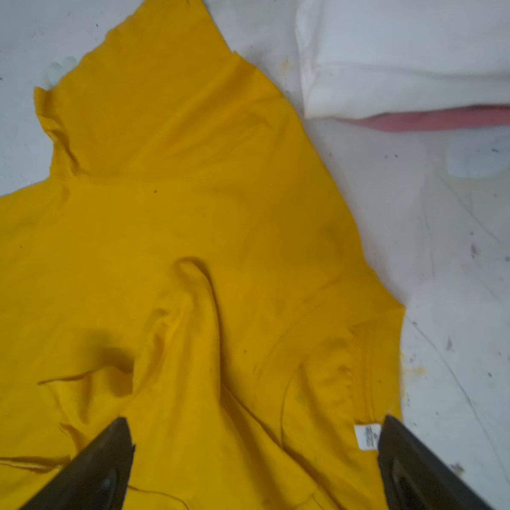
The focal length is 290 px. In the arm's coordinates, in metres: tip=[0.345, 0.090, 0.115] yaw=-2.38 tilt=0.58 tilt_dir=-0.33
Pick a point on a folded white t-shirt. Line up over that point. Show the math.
Folded white t-shirt: at (450, 43)
Spot straight below the gripper: (295, 355)
Gap right in the image: about 0.085 m
Gap up in the image: about 0.158 m
Image right, in the arm's axes = (cos(yaw), sin(yaw)) = (cos(-2.38), sin(-2.38)) = (-0.724, -0.690)
Image up, in the arm's axes = (-sin(yaw), cos(yaw)) = (0.690, -0.724)
Move = gap right * image right + gap up * image up = 0.085 * (-0.724, -0.690) + 0.158 * (0.690, -0.724) = (0.047, -0.173) m
Goal = tip + move = (0.345, 0.090) + (0.047, -0.173) = (0.392, -0.083) m
Length of the move = sqrt(0.047^2 + (-0.173)^2) = 0.179 m
Lined up already (within 0.02 m)? 0.179 >= 0.02, so no
